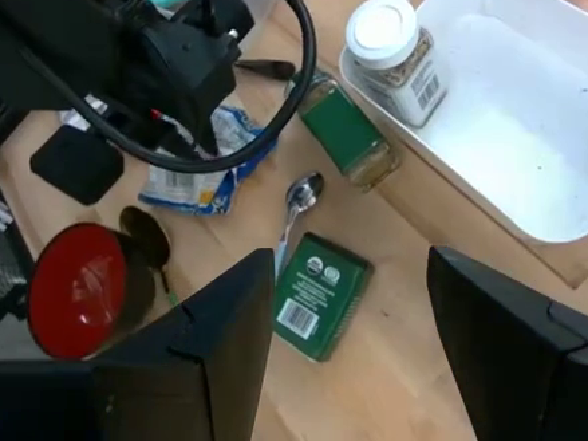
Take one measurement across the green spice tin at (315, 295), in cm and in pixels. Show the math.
True span ≈ 8.0 cm
Opposite edges: (290, 344), (340, 247)
Span in the image = sqrt((340 - 290)^2 + (344 - 247)^2) = 109 px
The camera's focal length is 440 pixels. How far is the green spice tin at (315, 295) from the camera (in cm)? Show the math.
Depth = focal length * true span / span in the image = 440 * 8.0 / 109 = 32.3 cm
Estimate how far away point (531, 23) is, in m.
0.325
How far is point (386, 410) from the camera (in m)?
0.315
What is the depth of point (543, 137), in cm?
31.8
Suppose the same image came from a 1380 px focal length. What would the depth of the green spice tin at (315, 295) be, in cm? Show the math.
Depth = focal length * true span / span in the image = 1380 * 8.0 / 109 = 101.3 cm
